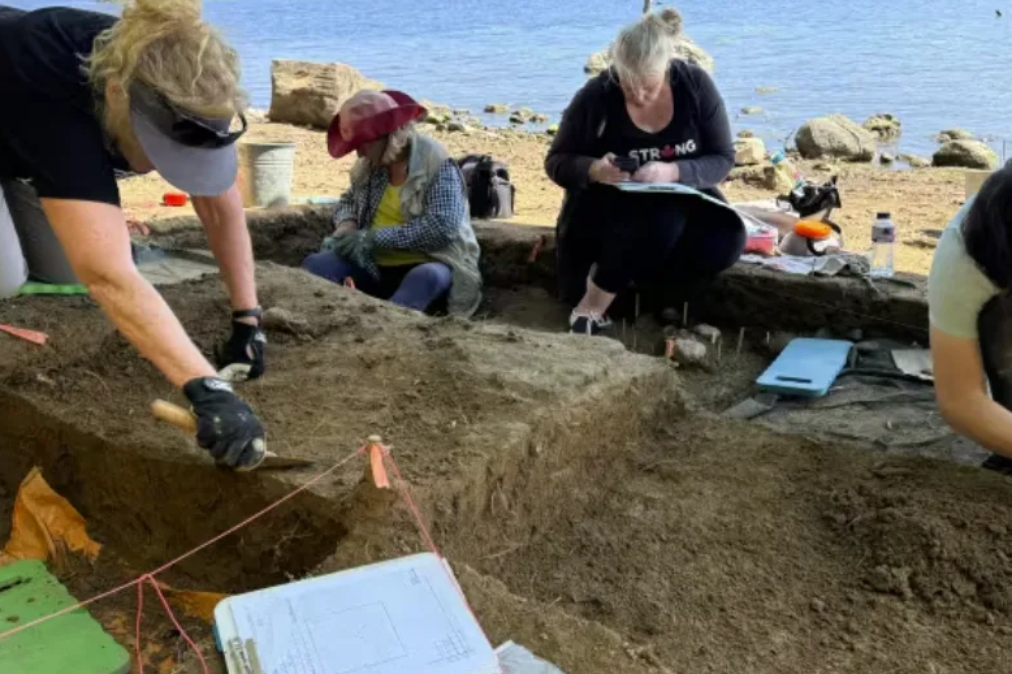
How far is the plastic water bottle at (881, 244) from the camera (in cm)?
462.1
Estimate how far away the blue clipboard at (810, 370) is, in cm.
385.4
